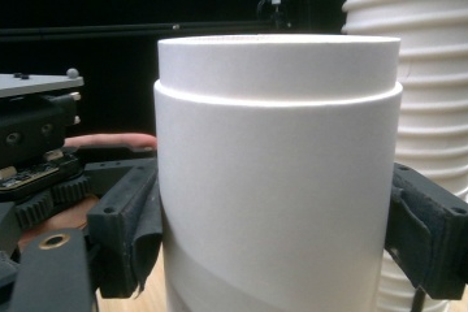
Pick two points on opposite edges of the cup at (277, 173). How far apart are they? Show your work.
Physical span ≈ 5.7 cm
Endpoints: (159, 173), (391, 173)
Span in pixels = 391 - 159 = 232 px
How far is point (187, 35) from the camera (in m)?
1.264
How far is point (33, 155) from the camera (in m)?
0.164
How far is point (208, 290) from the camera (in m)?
0.068
